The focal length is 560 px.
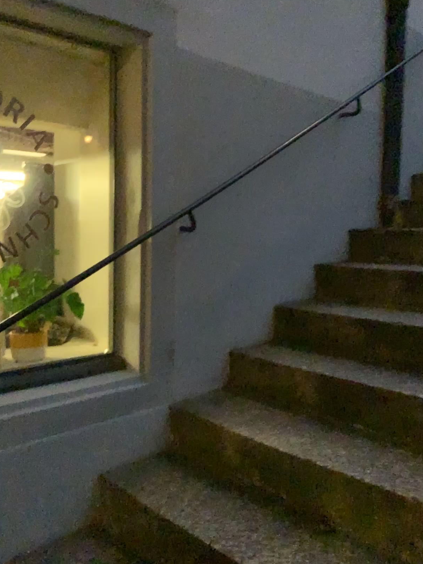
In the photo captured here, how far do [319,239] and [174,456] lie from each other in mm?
1311

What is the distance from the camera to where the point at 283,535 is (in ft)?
5.20

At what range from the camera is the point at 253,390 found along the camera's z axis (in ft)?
7.66

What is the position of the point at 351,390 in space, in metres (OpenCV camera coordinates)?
(0.50, 0.38, 2.00)

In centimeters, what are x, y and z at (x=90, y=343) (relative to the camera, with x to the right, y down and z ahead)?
(-51, 25, 238)

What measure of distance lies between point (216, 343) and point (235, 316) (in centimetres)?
15

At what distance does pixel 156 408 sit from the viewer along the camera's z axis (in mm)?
2198

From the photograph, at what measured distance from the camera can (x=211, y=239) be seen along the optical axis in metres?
2.32

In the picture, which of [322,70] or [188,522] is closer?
[188,522]

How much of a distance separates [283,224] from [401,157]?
1158 mm

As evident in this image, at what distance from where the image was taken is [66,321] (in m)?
2.35

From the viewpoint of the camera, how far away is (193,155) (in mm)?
2211

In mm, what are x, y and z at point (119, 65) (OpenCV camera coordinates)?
(-359, -841, 2161)

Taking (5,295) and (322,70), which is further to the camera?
(322,70)

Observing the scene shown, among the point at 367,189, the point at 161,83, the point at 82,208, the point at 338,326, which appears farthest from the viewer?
the point at 367,189

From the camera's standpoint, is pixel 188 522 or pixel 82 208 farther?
pixel 82 208

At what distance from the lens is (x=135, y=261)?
7.14 ft

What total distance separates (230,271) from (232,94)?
0.75 meters

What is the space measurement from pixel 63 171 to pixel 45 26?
0.88 m

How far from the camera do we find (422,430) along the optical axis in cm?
179

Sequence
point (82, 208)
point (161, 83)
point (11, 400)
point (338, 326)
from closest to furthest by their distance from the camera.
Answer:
1. point (11, 400)
2. point (161, 83)
3. point (338, 326)
4. point (82, 208)

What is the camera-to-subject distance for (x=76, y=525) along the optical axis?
196cm

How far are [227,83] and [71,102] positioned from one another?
0.66m
